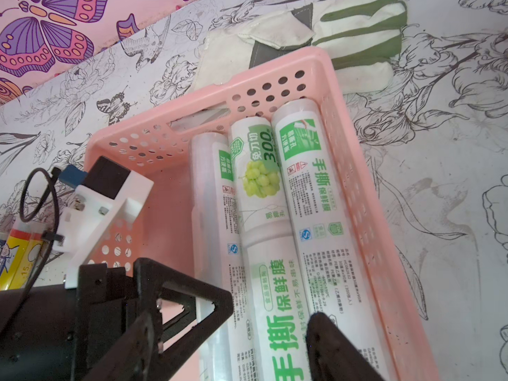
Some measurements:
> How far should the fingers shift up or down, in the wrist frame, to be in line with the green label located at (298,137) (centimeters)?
3.6 centimetres up
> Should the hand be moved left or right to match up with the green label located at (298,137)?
right
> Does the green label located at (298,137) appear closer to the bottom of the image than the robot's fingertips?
no
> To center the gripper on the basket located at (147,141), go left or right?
left
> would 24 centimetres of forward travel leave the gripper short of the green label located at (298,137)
no
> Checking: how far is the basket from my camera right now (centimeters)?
26.6 centimetres
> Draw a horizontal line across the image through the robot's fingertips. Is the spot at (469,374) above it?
no
